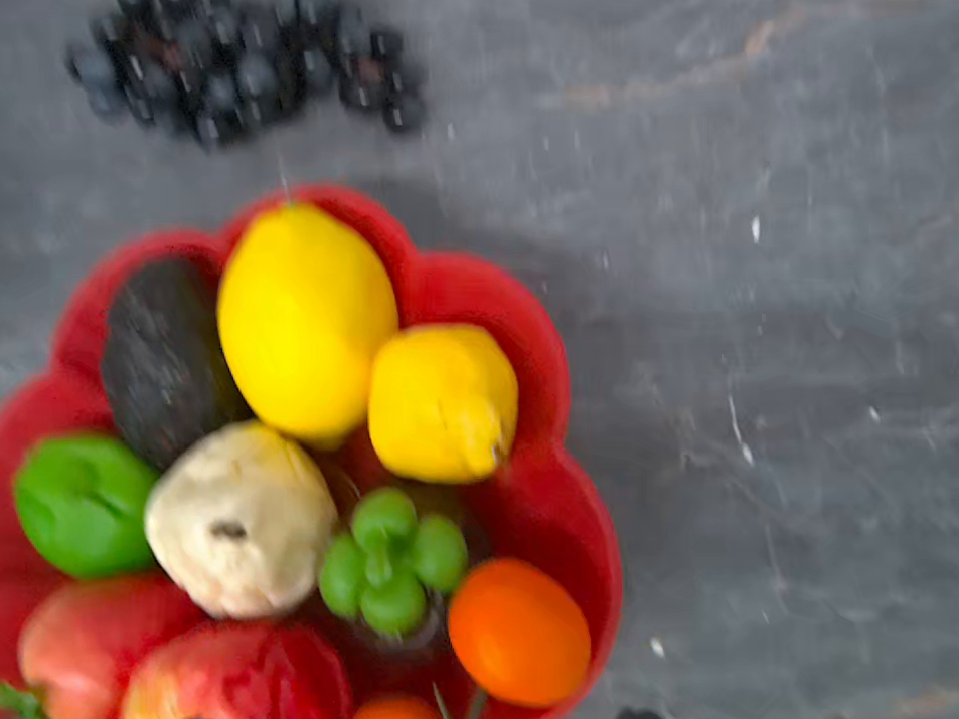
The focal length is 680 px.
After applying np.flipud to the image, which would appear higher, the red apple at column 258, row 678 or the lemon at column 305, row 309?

the red apple

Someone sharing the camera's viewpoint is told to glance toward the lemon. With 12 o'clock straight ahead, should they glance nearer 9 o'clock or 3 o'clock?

9 o'clock

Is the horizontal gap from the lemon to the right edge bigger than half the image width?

yes

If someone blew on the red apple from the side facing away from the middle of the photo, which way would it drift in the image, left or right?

right

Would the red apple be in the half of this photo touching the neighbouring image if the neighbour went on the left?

yes

